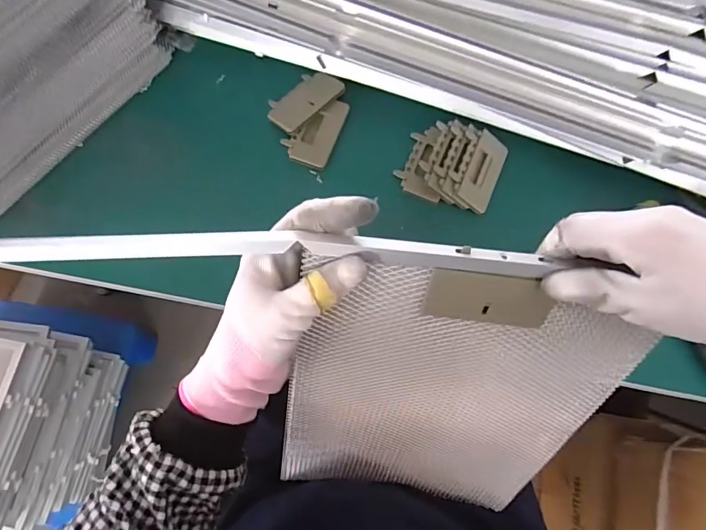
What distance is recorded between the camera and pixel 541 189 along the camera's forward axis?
0.509 metres

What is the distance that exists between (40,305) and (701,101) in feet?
4.872

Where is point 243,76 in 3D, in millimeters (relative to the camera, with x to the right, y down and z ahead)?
(-129, -220, 542)

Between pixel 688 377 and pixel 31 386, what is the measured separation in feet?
2.736

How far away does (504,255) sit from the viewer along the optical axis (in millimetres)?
287

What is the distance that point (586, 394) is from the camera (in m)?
0.370

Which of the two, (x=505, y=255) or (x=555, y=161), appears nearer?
(x=505, y=255)

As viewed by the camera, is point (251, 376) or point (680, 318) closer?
point (680, 318)

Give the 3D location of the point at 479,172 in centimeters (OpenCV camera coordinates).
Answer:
(13.8, -9.9, 50.2)

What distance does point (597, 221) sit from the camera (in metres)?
0.263

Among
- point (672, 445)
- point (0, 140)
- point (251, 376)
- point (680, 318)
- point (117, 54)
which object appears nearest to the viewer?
point (680, 318)

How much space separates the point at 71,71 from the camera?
0.454 m

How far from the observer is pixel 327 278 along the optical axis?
10.90 inches

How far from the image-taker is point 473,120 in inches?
20.53

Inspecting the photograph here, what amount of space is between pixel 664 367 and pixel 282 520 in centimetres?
43.5

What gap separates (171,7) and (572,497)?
0.927 m

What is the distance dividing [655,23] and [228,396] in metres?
0.549

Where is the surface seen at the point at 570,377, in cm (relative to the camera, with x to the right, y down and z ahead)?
(18.1, 9.5, 37.3)

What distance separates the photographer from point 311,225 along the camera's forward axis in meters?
0.276

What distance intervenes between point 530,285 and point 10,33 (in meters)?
0.467

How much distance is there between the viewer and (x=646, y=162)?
477mm

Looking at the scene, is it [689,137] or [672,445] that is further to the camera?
[672,445]

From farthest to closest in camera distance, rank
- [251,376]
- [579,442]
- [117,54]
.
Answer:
1. [579,442]
2. [117,54]
3. [251,376]
